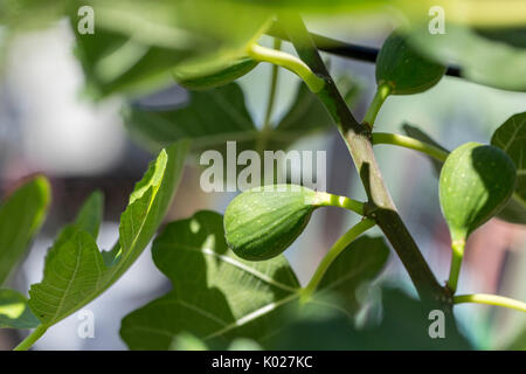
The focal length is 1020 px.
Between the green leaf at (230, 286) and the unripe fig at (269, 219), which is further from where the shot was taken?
the green leaf
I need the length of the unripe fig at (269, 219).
4.0 cm
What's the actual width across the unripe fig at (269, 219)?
2.5 cm
